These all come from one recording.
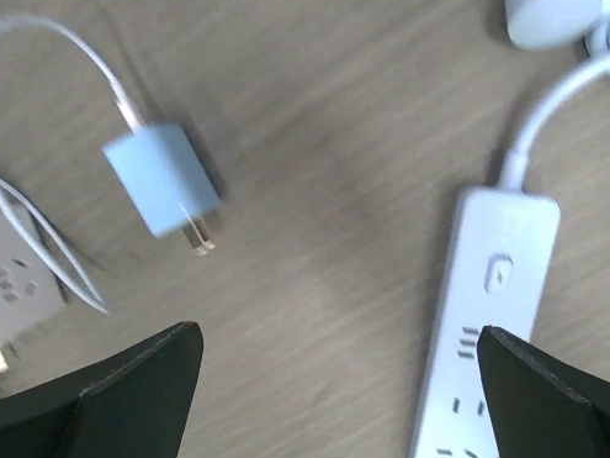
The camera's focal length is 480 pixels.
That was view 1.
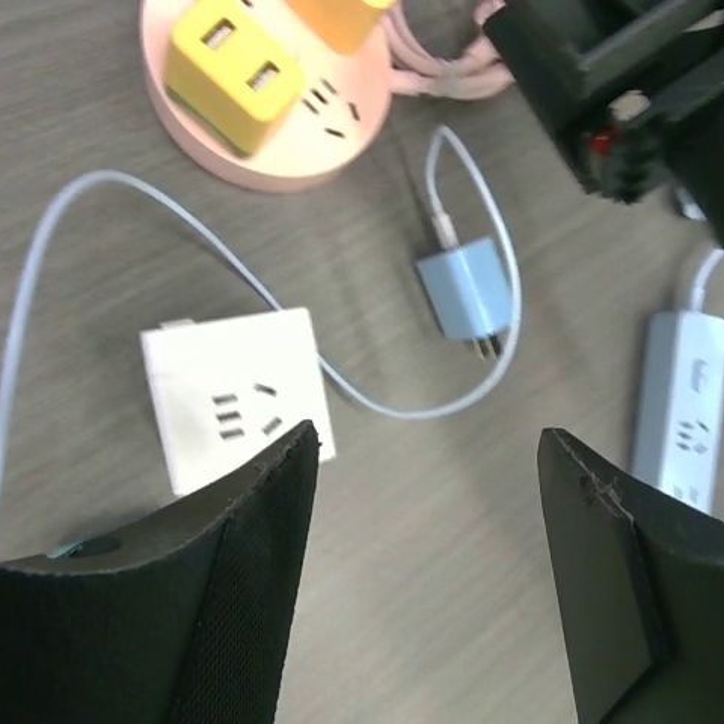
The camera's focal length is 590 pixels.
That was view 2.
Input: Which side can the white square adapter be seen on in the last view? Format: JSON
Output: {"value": "left"}
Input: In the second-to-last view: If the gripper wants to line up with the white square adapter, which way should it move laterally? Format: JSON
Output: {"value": "left"}
